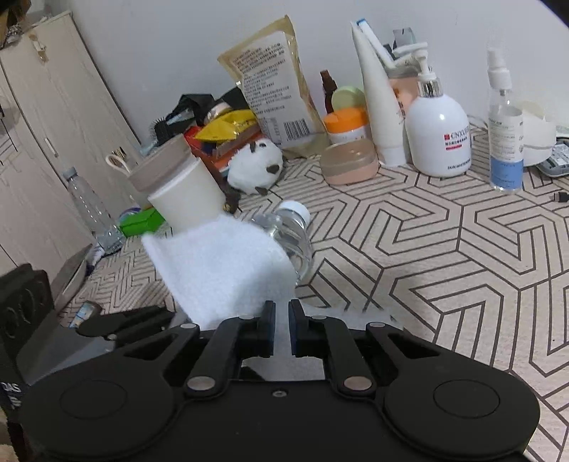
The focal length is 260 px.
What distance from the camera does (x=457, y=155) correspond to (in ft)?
0.69

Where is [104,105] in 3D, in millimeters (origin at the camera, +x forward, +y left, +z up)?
(792, 714, 587)

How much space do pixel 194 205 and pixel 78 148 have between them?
852mm

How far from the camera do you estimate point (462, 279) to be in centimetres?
15.5

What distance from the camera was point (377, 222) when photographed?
0.776ft

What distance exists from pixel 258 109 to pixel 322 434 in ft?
1.46

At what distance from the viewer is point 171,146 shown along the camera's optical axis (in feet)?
0.96

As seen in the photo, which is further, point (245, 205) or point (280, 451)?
point (245, 205)

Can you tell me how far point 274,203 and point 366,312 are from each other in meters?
0.21

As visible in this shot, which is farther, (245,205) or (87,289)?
(87,289)

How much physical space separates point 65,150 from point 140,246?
71.3 cm

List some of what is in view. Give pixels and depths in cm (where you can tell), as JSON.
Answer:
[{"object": "white wall", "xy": [178, 46], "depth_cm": 53.8}, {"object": "cabinet", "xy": [39, 117]}, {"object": "bottle", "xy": [292, 231]}, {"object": "cloth", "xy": [221, 270]}]

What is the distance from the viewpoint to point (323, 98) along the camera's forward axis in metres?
0.41

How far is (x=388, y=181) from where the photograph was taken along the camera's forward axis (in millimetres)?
278

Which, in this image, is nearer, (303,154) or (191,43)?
(303,154)

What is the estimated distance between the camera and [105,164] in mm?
862

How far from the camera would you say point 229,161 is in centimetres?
40.2

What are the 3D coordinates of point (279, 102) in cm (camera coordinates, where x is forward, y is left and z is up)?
(35.4, -0.2, 21.8)
